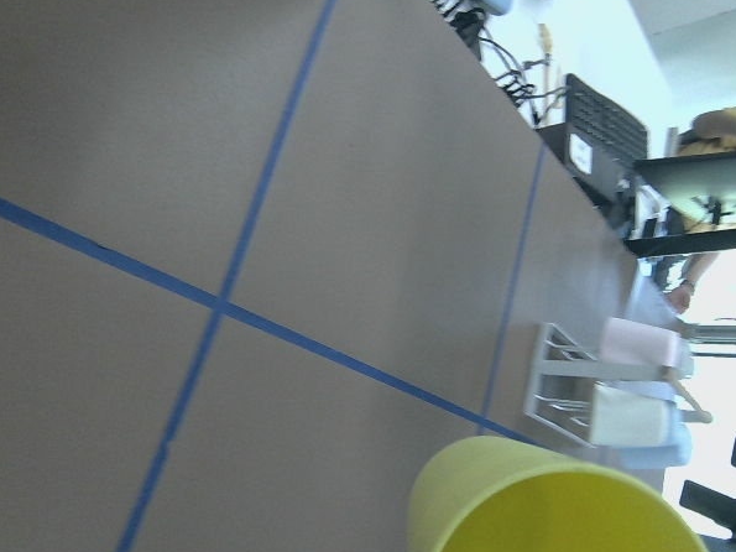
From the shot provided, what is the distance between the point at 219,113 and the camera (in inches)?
17.02

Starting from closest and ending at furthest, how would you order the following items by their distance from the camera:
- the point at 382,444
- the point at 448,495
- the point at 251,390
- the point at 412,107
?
1. the point at 448,495
2. the point at 251,390
3. the point at 382,444
4. the point at 412,107

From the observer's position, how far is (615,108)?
1.254m

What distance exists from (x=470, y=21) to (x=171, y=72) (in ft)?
1.850

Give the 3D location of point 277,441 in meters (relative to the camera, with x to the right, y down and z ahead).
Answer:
(-0.072, 0.132, 0.460)

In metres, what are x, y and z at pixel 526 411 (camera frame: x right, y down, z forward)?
(0.210, 0.180, 0.758)

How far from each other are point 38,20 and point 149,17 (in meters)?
0.073

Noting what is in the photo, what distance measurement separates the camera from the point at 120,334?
37.1 cm

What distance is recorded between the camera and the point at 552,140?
97.8cm

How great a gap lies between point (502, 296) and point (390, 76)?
1.004 feet

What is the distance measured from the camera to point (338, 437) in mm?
508

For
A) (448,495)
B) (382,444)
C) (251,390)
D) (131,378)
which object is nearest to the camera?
(448,495)

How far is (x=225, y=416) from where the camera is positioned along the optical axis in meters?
0.425

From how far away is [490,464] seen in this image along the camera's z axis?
186mm

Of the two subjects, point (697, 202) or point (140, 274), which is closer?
point (140, 274)

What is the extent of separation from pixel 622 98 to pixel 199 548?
1318 mm

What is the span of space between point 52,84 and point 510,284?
553 mm

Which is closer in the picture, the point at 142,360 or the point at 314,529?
the point at 142,360

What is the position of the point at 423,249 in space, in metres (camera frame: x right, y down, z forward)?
(0.059, -0.028, 0.606)

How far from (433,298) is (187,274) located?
0.289 m

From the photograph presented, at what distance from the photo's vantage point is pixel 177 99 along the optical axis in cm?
40.8

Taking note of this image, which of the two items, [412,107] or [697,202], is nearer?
[412,107]

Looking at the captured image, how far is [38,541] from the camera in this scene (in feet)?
1.086
